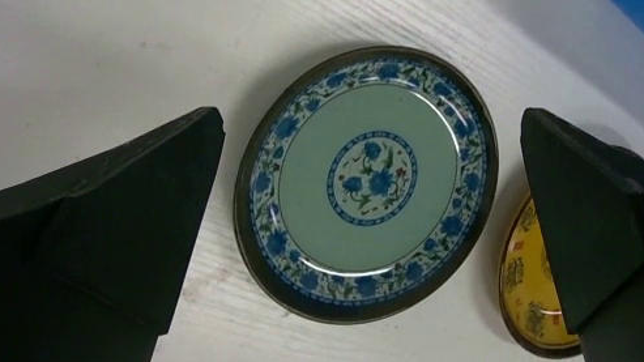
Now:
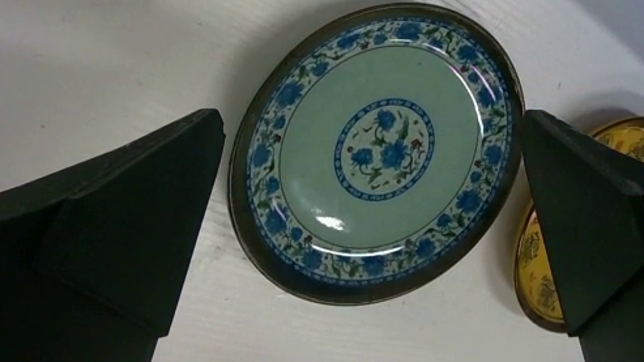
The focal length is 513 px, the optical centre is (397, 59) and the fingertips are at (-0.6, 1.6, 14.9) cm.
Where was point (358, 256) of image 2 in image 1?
[351, 277]
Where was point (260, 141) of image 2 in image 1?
[261, 169]
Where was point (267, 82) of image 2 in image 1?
[266, 116]
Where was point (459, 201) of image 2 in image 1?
[443, 226]
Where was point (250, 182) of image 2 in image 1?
[252, 206]
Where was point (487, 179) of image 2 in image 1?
[468, 205]
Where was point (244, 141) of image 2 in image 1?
[248, 169]
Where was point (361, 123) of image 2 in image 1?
[350, 153]
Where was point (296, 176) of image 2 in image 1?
[294, 202]
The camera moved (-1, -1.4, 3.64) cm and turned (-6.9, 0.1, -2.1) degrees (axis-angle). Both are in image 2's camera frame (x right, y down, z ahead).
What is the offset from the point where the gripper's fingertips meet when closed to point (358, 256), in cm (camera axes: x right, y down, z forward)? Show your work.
In image 1: (351, 277)
Lens distortion: small
Corrected for the turn = (351, 277) rotated by (6.9, -0.1, 2.1) degrees = (346, 206)
Shift in y = 206 − 256 = -50 px
Pixels from centre = 206 − 59 = 147 px
Depth = (focal length × move down − pixels from centre × move ahead) / shift = (513 × (-1.4) − 147 × 3.64) / (-50) = (-718.2 − 535.08) / (-50) = -1253.28 / (-50) = 25.1 cm
Right of the camera = (x − centre x) × depth / focal length = (358 − 397) × 25.1 / 513 = -1.9 cm
Down from the camera = (y − centre y) × depth / focal length = (256 − 59) × 25.1 / 513 = 9.6 cm
Offset = (right, down, depth) − fingertips = (-1.9, 9.6, 25.1) − (-0.6, 1.6, 14.9) = (-1.3, 8.0, 10.2) cm
Between the fingers? no
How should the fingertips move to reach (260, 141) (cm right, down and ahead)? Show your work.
In image 1: (261, 169)
Lens distortion: small
Corrected for the turn = (261, 169) rotated by (6.9, -0.1, 2.1) degrees = (260, 101)
Shift in y = 101 − 141 = -40 px
Pixels from centre = 101 − 59 = 42 px
Depth = (focal length × move down − pixels from centre × move ahead) / shift = (513 × (-1.4) − 42 × 3.64) / (-40) = (-718.2 − 152.88) / (-40) = -871.08 / (-40) = 21.8 cm
Right of the camera = (x − centre x) × depth / focal length = (260 − 397) × 21.8 / 513 = -5.8 cm
Down from the camera = (y − centre y) × depth / focal length = (141 − 59) × 21.8 / 513 = 3.5 cm
Offset = (right, down, depth) − fingertips = (-5.8, 3.5, 21.8) − (-0.6, 1.6, 14.9) = (-5.2, 1.9, 6.9) cm
Between the fingers? no
